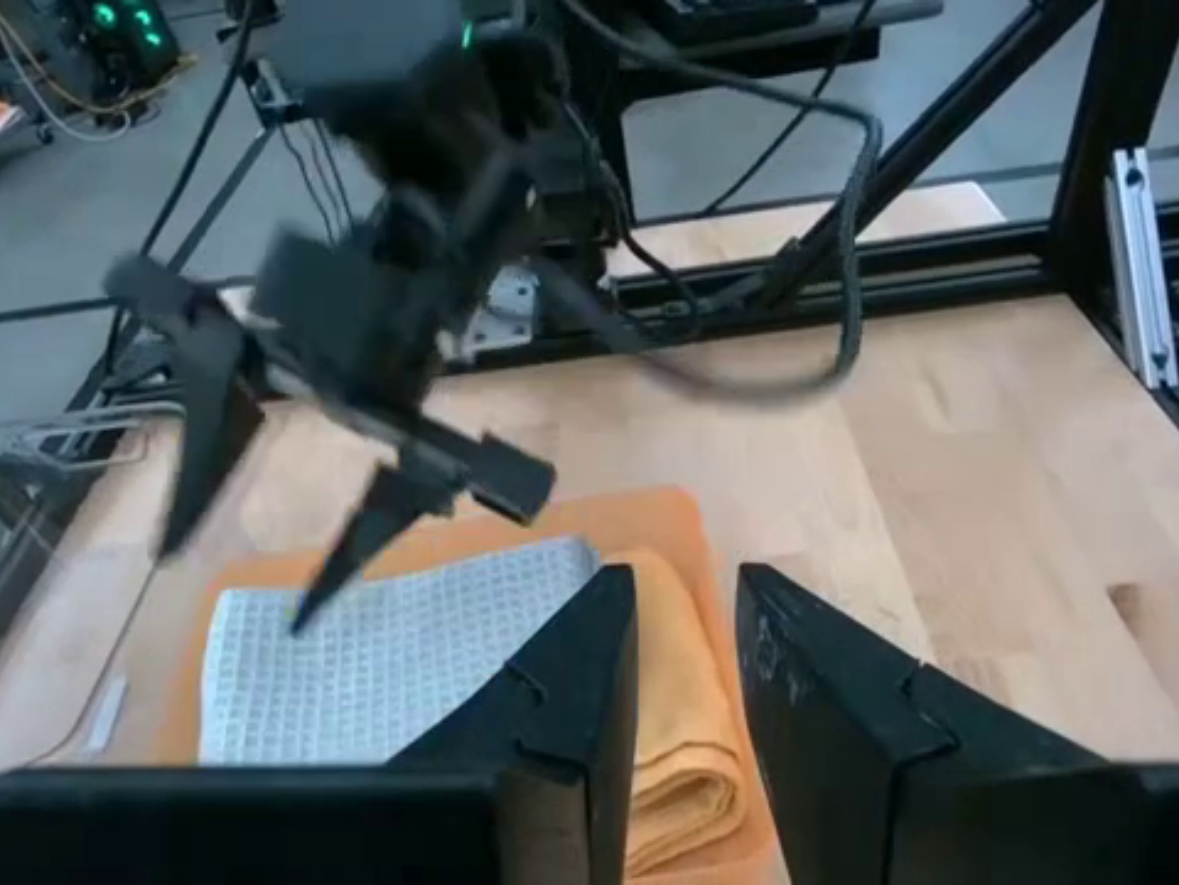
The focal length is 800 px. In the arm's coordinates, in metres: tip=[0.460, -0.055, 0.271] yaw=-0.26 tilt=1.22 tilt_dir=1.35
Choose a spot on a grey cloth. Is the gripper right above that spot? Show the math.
Grey cloth: at (377, 664)
Where the gripper would land: below the picture
Error right in the picture ≈ -0.135 m
Error up in the picture ≈ 0.130 m
Picture right, in the arm's axes = (cos(yaw), sin(yaw)) = (cos(-0.26), sin(-0.26)) = (0.966, -0.257)
Picture up, in the arm's axes = (-sin(yaw), cos(yaw)) = (0.257, 0.966)
Move = error right × picture right + error up × picture up = -0.135 × (0.966, -0.257) + 0.130 × (0.257, 0.966) = (-0.097, 0.160) m
Target = tip + move = (0.460, -0.055) + (-0.097, 0.160) = (0.363, 0.105) m
Distance to move = √((-0.097)² + 0.160²) = 0.187 m
Lined up (within 0.02 m)? 0.187 ≥ 0.02, so no
